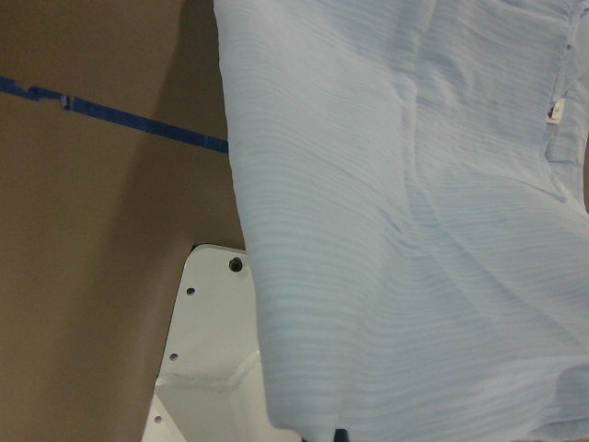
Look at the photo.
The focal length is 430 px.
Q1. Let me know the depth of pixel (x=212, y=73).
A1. 330 mm

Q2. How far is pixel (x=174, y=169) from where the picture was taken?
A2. 339 mm

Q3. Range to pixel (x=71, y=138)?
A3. 316 mm

